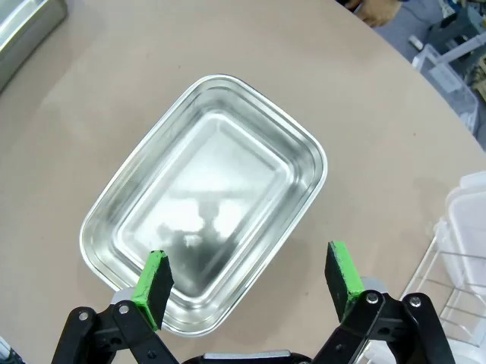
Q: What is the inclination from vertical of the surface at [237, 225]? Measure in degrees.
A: 89
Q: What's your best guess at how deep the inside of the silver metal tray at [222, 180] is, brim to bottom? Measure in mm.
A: 53
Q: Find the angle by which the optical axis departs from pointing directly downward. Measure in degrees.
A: 10
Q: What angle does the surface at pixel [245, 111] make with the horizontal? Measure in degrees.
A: 88
